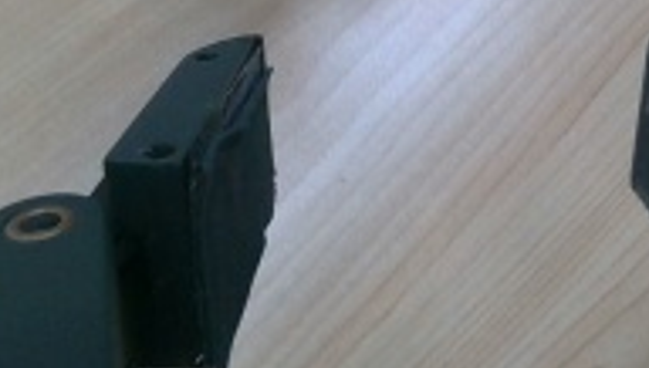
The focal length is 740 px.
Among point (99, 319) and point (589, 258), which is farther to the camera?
point (589, 258)

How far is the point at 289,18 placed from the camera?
0.789ft

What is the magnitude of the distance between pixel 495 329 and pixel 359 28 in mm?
104

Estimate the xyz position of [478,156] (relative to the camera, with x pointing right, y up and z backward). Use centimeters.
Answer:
(4.9, 0.9, -22.7)

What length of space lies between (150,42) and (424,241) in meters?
0.107

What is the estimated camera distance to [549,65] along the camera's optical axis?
0.775ft

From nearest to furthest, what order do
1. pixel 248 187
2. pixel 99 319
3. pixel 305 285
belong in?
pixel 99 319 → pixel 248 187 → pixel 305 285

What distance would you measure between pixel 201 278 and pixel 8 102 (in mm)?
174

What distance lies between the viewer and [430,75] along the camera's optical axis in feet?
0.772

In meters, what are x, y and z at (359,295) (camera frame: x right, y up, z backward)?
(0.011, -0.032, -0.216)

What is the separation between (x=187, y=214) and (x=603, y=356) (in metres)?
0.169

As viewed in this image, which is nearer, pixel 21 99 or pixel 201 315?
pixel 201 315

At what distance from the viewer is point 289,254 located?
220 mm

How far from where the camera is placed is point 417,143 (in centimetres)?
22.9

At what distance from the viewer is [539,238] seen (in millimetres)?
221

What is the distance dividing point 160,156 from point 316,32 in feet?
0.544

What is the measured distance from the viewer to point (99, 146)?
22.9cm

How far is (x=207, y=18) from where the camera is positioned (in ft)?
0.789

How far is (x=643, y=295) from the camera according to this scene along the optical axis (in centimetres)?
21.5

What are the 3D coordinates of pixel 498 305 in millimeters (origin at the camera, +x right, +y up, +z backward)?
(51, -35, -215)

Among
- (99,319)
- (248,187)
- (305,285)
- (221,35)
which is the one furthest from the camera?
(221,35)

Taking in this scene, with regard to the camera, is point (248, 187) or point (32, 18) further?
point (32, 18)

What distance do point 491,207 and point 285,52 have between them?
8.2cm
